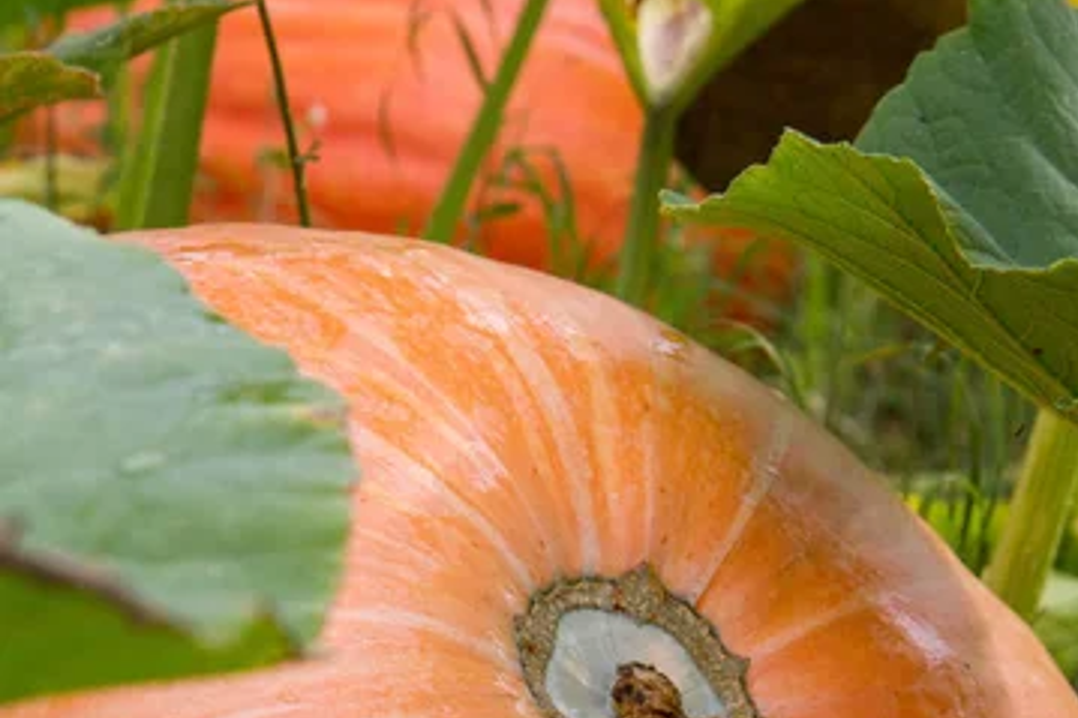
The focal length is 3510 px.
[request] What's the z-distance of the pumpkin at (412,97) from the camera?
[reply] It's about 2.45 m away.
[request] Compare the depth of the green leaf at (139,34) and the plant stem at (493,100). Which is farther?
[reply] The plant stem is further.
